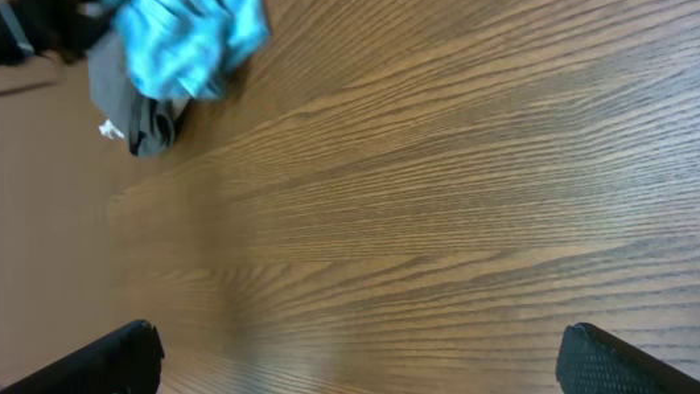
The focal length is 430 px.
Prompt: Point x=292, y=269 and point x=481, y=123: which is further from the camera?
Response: Point x=292, y=269.

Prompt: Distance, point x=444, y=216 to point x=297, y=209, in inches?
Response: 7.2 in.

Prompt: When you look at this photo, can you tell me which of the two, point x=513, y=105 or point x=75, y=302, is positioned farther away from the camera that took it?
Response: Point x=75, y=302.

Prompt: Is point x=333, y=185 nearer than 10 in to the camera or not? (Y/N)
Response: N.

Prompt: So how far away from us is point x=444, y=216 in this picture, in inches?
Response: 13.1 in.

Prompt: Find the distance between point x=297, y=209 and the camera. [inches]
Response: 18.2 in.

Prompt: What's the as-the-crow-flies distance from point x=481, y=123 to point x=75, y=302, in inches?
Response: 35.5 in.

